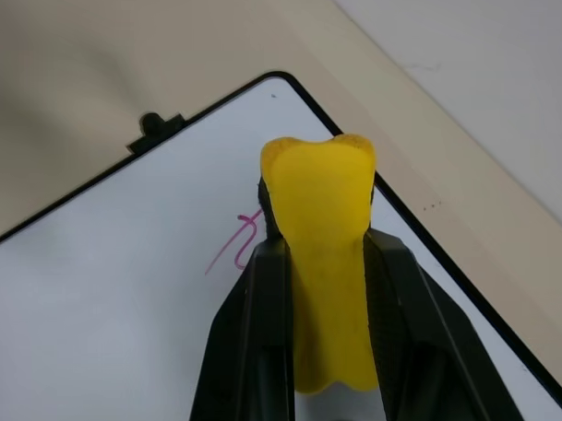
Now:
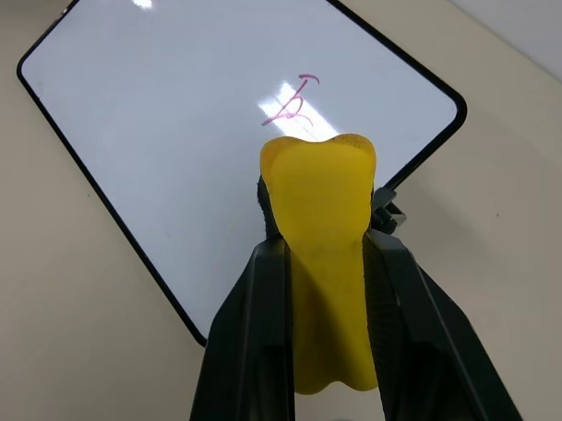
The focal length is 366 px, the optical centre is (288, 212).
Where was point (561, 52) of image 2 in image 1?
out of view
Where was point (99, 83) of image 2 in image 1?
[97, 347]
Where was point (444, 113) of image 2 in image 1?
out of view
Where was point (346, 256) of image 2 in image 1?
moved
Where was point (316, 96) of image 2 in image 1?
out of view
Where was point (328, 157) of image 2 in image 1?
moved
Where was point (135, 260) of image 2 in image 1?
out of view
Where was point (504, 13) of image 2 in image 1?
out of view
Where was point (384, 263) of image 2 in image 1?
on the gripper
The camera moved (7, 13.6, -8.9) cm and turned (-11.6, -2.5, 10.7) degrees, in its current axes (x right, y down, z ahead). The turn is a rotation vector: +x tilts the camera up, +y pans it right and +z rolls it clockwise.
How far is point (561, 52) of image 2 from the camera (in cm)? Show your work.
Match in image 1: out of view, so can't triangulate
Estimated depth ≈ 28.6 cm
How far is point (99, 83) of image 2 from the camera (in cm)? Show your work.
Match in image 1: (97, 347)
Lens distortion: small
Corrected for the turn = (97, 347) rotated by (11.6, 2.5, -10.7) degrees = (147, 295)
Shift in y = 295 − 83 = 212 px
Pixels from centre = 295 − 212 = 83 px
Depth = (focal length × move down − pixels from centre × move ahead) ÷ shift = (366 × 13.6 − 83 × (-8.9)) ÷ 212 = (4977.6 − (-738.7)) ÷ 212 = 5716.3 ÷ 212 = 27.0 cm
